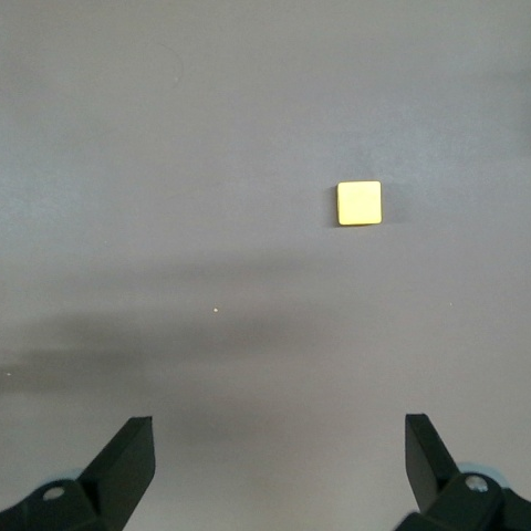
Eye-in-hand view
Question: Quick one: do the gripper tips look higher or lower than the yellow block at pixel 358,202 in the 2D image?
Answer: Lower.

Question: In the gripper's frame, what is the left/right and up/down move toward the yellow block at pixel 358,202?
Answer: 0.074 meters to the right, 0.095 meters up.

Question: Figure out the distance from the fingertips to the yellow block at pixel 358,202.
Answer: About 0.371 meters.

